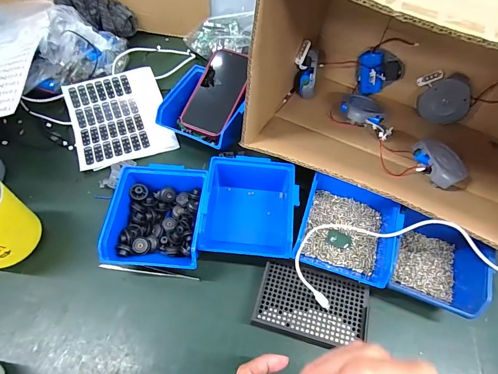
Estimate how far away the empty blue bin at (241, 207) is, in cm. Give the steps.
Endpoints: (248, 156), (248, 255)
True size ≈ 13.5 cm
Size in pixels = 255 - 156 = 99 px
Focal length ≈ 310 px
Distance = focal length × true size / size in pixels = 310 × 13.5 / 99 = 42.3 cm
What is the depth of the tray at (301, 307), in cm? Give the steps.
Endpoints: (258, 289), (367, 321)
True size ≈ 13.9 cm
Size in pixels = √((367 - 258)² + (321 - 289)²) = 114 px
Distance = focal length × true size / size in pixels = 310 × 13.9 / 114 = 37.8 cm
